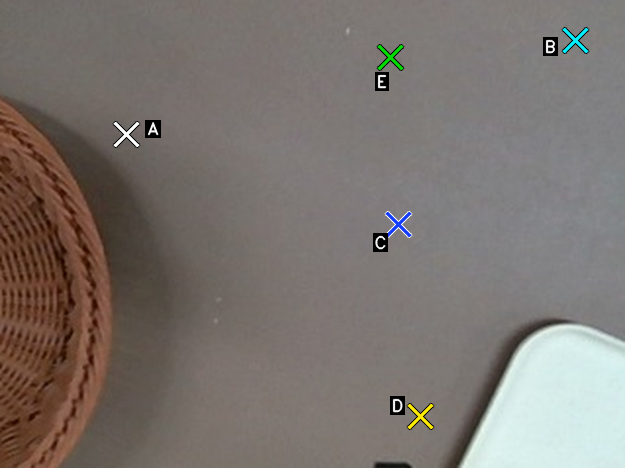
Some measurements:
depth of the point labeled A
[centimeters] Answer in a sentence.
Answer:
The point labeled A is at a depth of 46.8 centimetres.
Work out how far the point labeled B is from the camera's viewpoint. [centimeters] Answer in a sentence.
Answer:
From the lens, the point labeled B is about 46.6 centimetres away.
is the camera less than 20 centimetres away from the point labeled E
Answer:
no
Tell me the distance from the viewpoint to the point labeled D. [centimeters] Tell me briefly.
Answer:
The point labeled D sits 49.2 centimetres from the camera.
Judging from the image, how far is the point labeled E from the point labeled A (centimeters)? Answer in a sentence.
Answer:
A straight line from the point labeled E to the point labeled A would be 16.9 centimetres long.
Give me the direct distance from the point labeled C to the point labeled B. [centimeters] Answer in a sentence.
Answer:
The Euclidean distance from the point labeled C to the point labeled B measures 14.8 centimetres.
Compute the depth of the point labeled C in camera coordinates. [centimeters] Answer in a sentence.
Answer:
Seen from the camera, the point labeled C lies at a depth of 47.7 centimetres.
